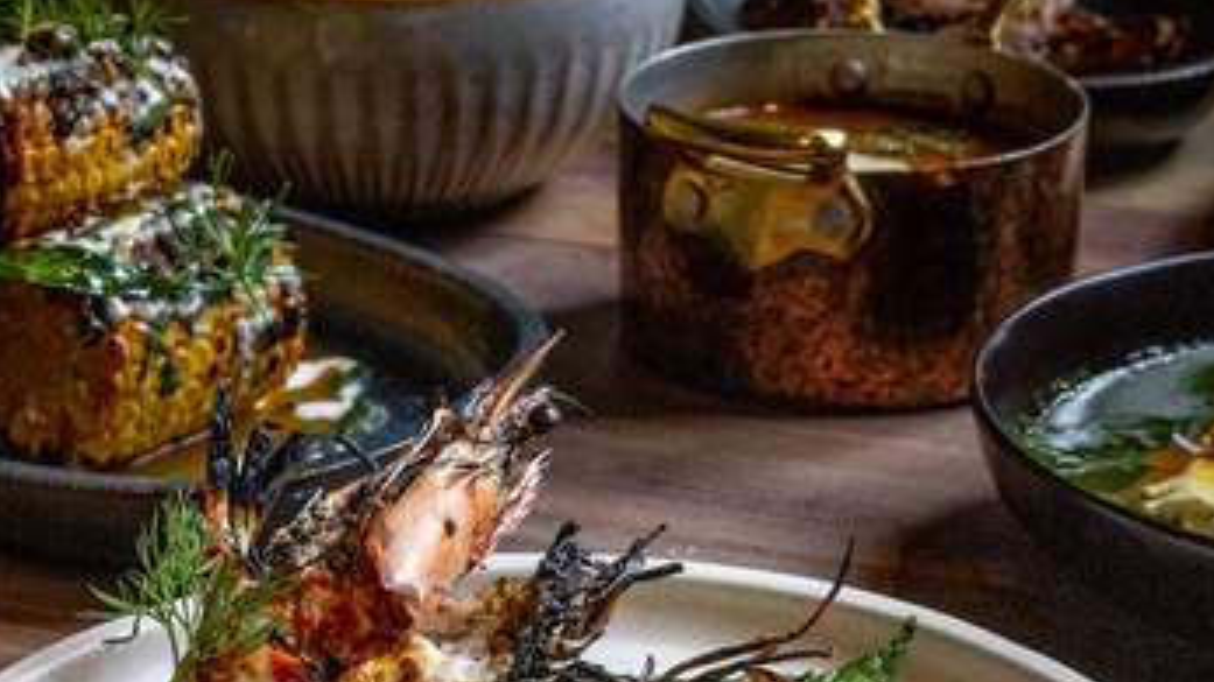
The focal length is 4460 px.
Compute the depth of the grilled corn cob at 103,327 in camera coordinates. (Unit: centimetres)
The camera is 104.5 centimetres from the grilled corn cob at 103,327.
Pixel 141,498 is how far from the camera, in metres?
Pixel 141,498 sits about 1.019 metres away.
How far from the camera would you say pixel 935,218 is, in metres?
Roughly 1.100 metres from the viewpoint.
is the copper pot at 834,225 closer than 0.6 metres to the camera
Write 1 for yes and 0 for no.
0
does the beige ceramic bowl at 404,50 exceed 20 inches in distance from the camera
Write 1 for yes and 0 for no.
1
